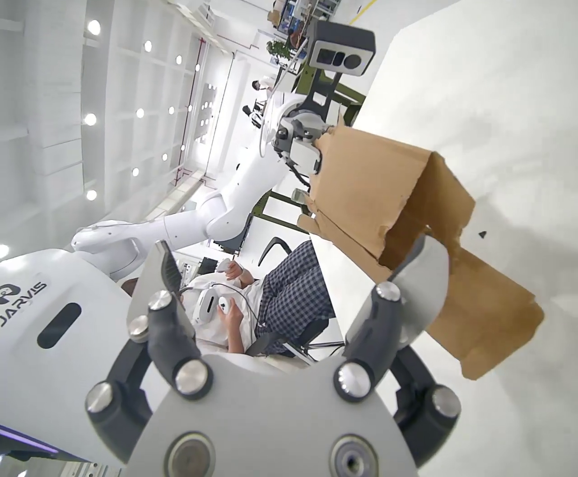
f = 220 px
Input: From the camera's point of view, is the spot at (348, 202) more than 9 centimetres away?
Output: Yep
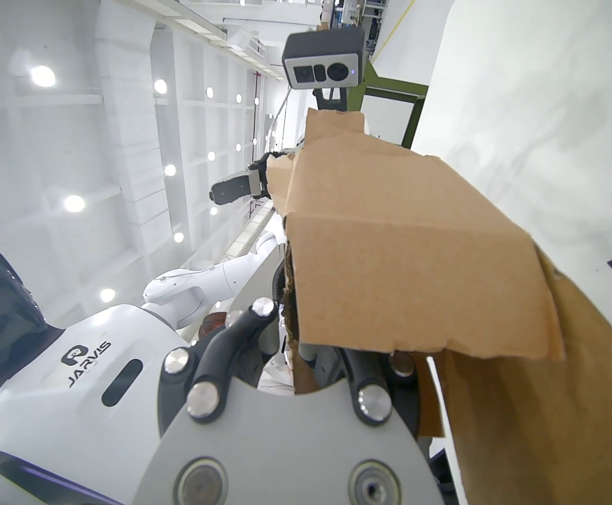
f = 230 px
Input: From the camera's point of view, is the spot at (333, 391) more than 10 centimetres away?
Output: Nope
